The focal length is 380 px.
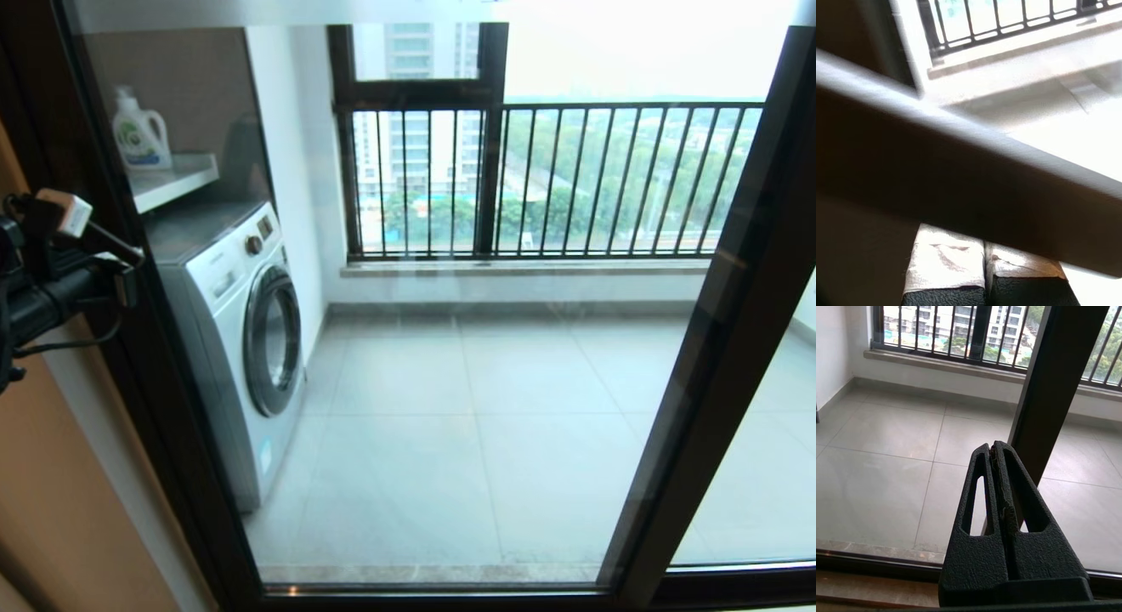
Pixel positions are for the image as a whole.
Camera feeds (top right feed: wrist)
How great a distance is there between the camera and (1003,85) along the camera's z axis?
6.056 feet

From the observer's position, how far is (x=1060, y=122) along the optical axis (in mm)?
1675

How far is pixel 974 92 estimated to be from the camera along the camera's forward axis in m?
1.832

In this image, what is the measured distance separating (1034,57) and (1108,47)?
357mm

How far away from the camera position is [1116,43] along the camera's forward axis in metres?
1.874

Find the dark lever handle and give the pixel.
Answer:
(914, 160)

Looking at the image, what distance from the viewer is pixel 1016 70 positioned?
1.831 metres

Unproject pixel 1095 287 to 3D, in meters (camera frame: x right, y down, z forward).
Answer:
(0.361, 0.386, 1.101)

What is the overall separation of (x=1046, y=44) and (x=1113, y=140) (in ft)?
1.896

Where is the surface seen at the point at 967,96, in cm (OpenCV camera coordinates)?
(-1.3, -26.2, 183.4)

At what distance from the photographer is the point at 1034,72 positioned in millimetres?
1847

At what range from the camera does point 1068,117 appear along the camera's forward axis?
1693 mm

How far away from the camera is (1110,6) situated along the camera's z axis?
193.2cm
